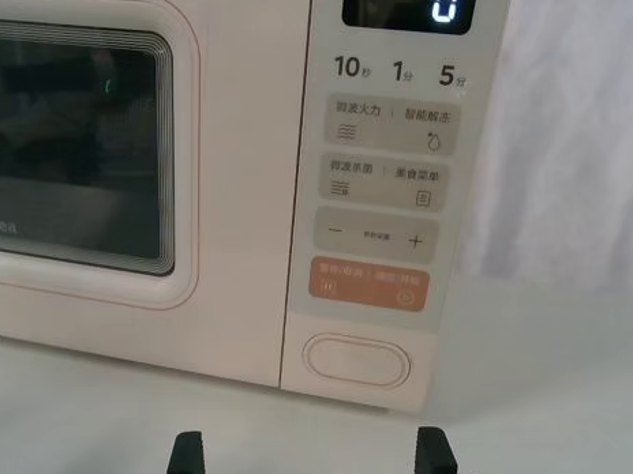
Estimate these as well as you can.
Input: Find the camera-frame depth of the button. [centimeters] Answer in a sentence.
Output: The camera is separated from the button by 29.1 cm.
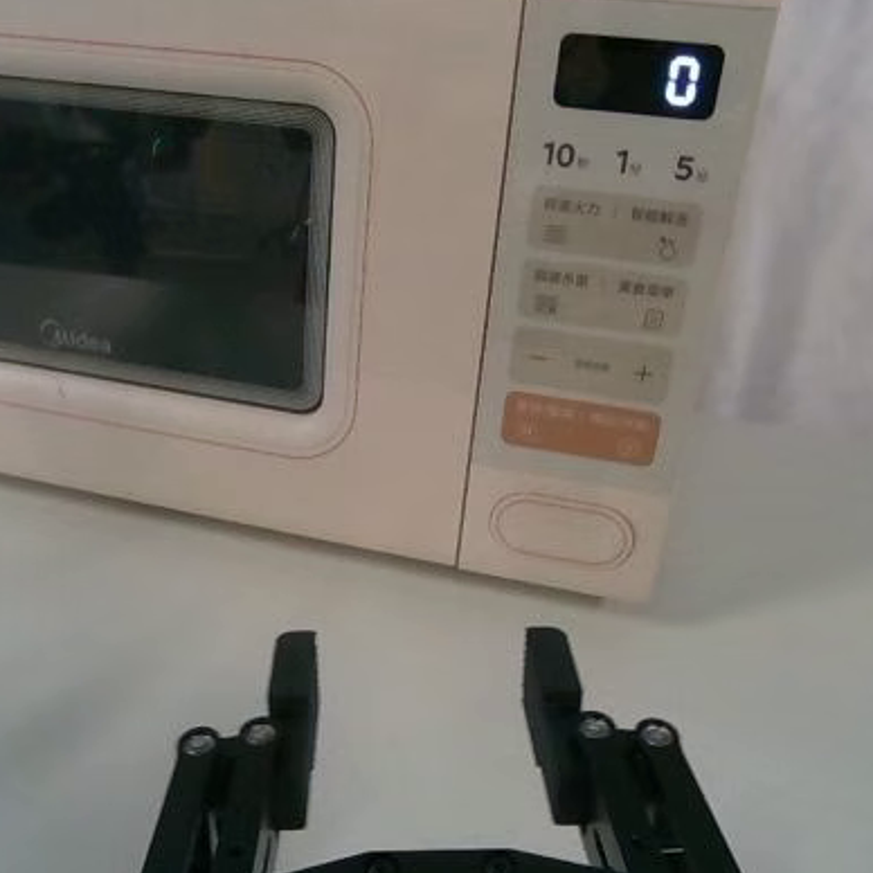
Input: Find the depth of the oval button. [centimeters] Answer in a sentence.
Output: The camera is separated from the oval button by 36.1 cm.
